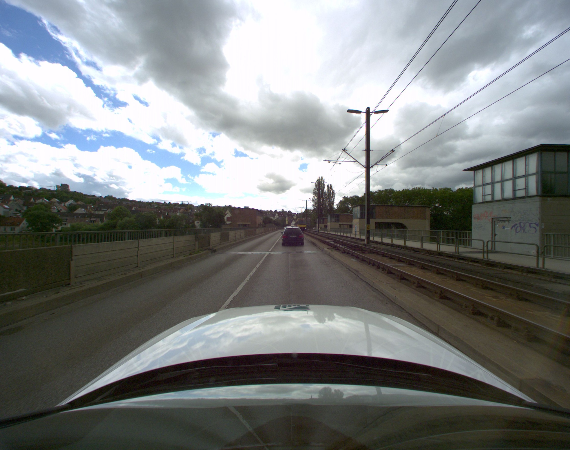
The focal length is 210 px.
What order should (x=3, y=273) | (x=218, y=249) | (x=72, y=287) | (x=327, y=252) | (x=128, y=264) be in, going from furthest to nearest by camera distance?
1. (x=218, y=249)
2. (x=327, y=252)
3. (x=128, y=264)
4. (x=72, y=287)
5. (x=3, y=273)

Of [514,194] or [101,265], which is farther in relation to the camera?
[514,194]

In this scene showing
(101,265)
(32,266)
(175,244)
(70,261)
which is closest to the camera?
(32,266)

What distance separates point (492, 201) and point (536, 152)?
3206 mm

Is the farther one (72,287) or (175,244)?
(175,244)

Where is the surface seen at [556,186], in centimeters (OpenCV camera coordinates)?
(1340, -183, 1069)

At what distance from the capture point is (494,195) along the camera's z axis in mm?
13265

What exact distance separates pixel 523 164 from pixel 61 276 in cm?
1927

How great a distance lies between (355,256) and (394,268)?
3.14 metres

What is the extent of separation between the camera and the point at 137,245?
6984mm

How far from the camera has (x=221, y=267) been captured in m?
7.66

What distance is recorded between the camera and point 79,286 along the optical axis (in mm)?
4558

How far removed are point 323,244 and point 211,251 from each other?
23.8 ft

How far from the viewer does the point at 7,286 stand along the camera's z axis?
371 centimetres

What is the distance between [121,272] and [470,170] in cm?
1998

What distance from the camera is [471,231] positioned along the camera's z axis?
14.7m

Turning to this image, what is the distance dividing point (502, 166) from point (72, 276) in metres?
19.7

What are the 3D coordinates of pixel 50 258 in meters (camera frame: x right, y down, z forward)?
(-4.94, 0.72, 4.43)

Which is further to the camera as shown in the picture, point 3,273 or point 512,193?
point 512,193

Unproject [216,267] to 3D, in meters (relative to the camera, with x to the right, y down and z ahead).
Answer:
(-2.65, 1.56, 7.73)

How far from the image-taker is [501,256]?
425 inches

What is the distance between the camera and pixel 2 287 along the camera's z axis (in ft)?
12.1

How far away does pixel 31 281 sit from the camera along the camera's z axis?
4043 mm
